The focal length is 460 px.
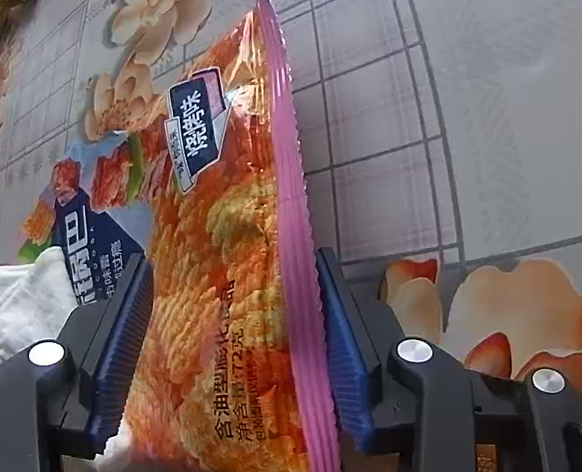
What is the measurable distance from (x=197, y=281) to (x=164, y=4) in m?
0.14

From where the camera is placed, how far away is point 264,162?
0.11 meters

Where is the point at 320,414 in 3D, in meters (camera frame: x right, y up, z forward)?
(0.007, -0.040, 0.095)

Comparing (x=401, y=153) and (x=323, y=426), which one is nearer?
(x=323, y=426)

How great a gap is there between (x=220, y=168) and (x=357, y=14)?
0.06 metres

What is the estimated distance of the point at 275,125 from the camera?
110mm

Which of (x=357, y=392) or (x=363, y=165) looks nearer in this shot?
(x=357, y=392)

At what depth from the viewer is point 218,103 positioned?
0.413 ft

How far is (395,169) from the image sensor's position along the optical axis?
0.384ft

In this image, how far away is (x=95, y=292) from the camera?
0.17 m

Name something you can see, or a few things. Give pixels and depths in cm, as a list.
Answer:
- orange snack bag (220, 262): 11.7 cm
- bench (518, 1): 9.8 cm

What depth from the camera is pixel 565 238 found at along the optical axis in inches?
3.52

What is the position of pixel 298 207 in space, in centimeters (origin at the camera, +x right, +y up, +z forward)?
(0.2, 0.6, 10.3)

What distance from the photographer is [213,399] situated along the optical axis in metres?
0.11

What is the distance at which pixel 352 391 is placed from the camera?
0.269 ft

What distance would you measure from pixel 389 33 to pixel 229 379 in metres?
0.10

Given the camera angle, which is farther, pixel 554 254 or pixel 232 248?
pixel 232 248

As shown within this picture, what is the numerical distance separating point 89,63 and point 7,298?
0.14 meters
